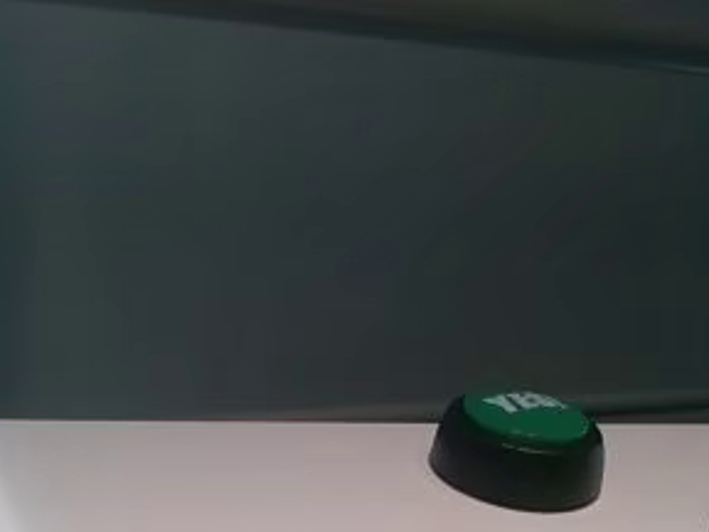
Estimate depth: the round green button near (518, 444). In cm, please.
Approximately 46.1 cm

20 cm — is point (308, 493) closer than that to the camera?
No

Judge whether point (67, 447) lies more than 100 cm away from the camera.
No

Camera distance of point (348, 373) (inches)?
Approximately 44.2 in

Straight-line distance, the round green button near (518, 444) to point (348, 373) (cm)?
Approximately 66.8 cm

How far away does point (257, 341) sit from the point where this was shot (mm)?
Approximately 1063 mm

